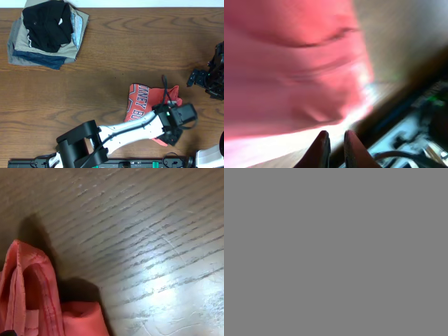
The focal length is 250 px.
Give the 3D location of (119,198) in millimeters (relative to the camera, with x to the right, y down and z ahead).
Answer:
(5, -33, 153)

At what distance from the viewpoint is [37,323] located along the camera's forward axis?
0.606 ft

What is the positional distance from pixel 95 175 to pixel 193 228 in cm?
6.8

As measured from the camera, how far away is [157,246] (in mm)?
163

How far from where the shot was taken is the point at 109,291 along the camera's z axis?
7.28 inches

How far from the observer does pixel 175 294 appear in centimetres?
17.7

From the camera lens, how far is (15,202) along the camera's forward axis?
0.543 ft

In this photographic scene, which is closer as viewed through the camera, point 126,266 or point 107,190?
point 107,190

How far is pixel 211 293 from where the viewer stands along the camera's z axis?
172mm

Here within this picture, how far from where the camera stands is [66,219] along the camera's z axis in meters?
0.17

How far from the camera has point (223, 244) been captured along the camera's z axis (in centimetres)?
15.5

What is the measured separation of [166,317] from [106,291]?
0.05m

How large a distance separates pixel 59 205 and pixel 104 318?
0.306 feet

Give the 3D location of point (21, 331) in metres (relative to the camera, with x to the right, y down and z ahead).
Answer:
(-0.058, 0.052, 0.166)

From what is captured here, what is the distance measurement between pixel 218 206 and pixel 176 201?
26 millimetres

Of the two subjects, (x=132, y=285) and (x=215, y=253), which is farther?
(x=132, y=285)

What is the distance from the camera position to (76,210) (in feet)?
0.53

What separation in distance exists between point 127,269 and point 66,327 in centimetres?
6.0

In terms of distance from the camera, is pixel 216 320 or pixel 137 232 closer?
pixel 137 232

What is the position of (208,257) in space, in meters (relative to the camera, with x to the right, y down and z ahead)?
(0.064, 0.004, 0.160)

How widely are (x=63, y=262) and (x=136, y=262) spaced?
0.05 m
